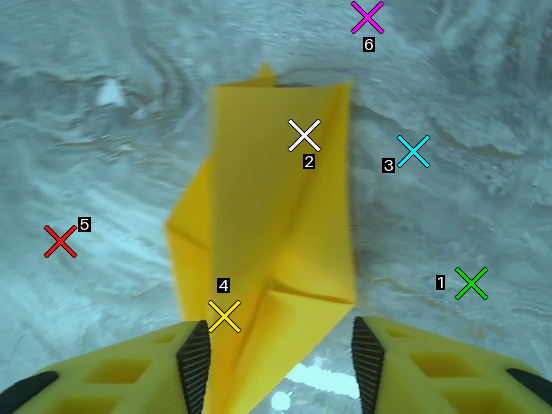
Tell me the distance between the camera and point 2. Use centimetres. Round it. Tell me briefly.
About 14 centimetres from the camera.
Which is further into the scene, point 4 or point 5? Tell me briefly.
Probably point 5.
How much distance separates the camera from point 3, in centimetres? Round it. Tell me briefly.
Close to 16 centimetres.
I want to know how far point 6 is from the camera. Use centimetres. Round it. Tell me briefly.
Maybe 16 centimetres.
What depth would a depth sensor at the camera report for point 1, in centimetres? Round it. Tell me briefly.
About 15 centimetres from the camera.
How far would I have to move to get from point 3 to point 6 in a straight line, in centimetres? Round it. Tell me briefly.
~7 centimetres
